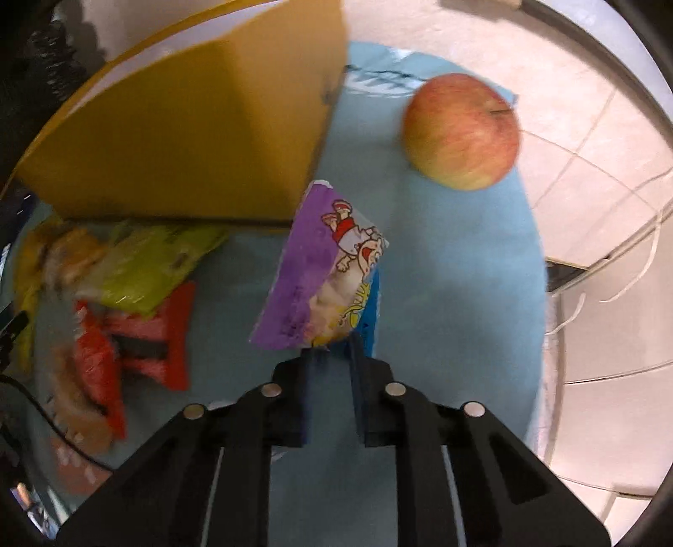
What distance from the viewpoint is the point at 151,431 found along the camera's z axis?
4.50 inches

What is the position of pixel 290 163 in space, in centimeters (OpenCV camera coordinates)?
(-2.1, -5.3, 11.3)

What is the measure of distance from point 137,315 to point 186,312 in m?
0.03

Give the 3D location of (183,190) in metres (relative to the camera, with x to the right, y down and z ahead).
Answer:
(-0.086, -0.048, 0.124)

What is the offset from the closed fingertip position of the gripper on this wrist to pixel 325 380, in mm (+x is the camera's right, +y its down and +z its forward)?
(-5, 17, -4)

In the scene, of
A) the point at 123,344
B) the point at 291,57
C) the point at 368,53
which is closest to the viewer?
the point at 291,57

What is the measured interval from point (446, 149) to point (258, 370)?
0.530 ft

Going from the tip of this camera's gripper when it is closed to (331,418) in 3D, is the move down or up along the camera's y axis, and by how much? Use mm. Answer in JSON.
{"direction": "down", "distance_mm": 37}

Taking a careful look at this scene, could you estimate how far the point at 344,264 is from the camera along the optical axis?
0.10 meters

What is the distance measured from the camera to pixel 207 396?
0.12 metres

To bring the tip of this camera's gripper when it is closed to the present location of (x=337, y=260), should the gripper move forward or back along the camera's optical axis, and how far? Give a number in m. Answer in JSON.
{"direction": "back", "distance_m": 0.029}

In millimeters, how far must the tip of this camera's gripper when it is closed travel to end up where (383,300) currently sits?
36

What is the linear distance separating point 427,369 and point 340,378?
45 mm

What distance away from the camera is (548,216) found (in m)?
0.48

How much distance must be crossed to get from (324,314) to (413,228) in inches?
3.38

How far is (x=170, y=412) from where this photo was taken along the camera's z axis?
120 millimetres

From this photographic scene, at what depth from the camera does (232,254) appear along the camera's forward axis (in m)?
0.16

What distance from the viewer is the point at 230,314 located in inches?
5.57

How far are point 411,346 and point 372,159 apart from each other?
13.4 centimetres

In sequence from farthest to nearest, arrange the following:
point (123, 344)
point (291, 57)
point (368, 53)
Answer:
1. point (368, 53)
2. point (123, 344)
3. point (291, 57)

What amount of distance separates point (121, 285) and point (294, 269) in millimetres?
104

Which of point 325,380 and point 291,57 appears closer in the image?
point 291,57

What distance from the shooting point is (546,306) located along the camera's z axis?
128mm

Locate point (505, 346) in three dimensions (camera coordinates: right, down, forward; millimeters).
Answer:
(100, 41, 122)

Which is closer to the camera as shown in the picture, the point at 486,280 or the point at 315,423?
the point at 315,423

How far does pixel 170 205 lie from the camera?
0.14 m
